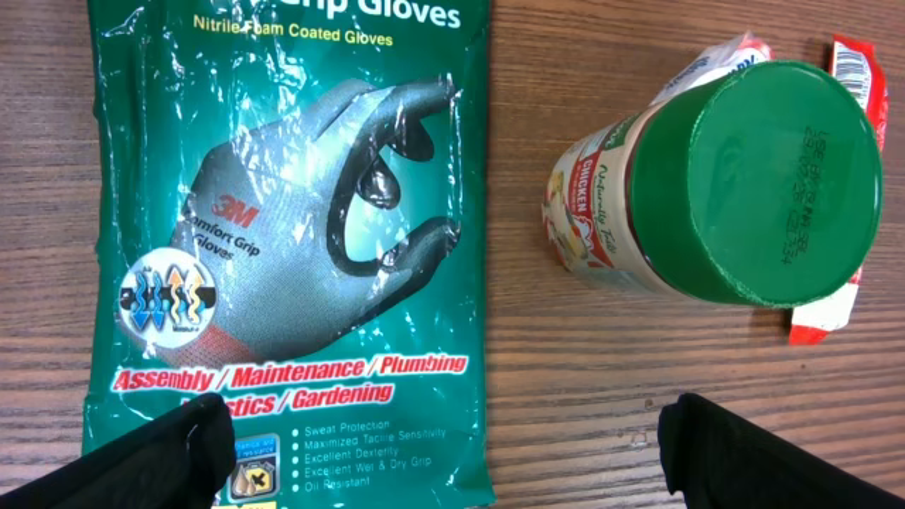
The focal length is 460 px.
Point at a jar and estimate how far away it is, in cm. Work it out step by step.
Pixel: (714, 198)
Edges: (681, 95), (750, 304)
Size in the image = √((750 - 681)² + (304 - 95)²) = 220 px
Actual size ≈ 5.9 cm
Distance from the camera = focal length × actual size / size in the image = 460 × 5.9 / 220 = 12.3 cm
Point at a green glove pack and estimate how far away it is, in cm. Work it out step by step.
Pixel: (290, 110)
Edges: (99, 254), (482, 254)
Size in the image = 482 - 99 = 383 px
Actual size ≈ 12.8 cm
Distance from the camera = focal length × actual size / size in the image = 460 × 12.8 / 383 = 15.4 cm
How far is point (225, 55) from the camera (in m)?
0.149
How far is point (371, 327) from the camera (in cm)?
16.2
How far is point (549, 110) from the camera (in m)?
0.195
